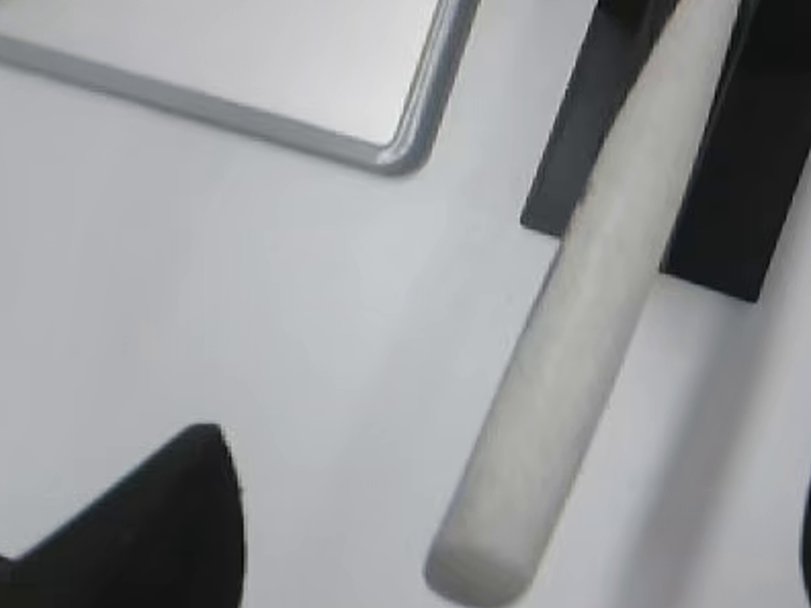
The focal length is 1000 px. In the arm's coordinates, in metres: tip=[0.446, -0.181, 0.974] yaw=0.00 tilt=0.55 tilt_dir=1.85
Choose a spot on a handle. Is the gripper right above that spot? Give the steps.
Handle: pixel (566, 363)
Going straight down, the gripper lands at: (570, 467)
Offset right in the image ≈ -0.001 m
Offset up in the image ≈ 0.017 m
Image right, in the arm's axes = (cos(yaw), sin(yaw)) = (cos(0.00), sin(0.00)) = (1.000, 0.000)
Image up, in the arm's axes = (-sin(yaw), cos(yaw)) = (0.000, 1.000)
Move = offset right × image right + offset up × image up = -0.001 × (1.000, 0.000) + 0.017 × (0.000, 1.000) = (-0.001, 0.017) m
Goal = tip + move = (0.446, -0.181) + (-0.001, 0.017) = (0.445, -0.164) m
Length of the move = √((-0.001)² + 0.017²) = 0.017 m
Lined up (within 0.02 m)? 0.017 < 0.02, so yes
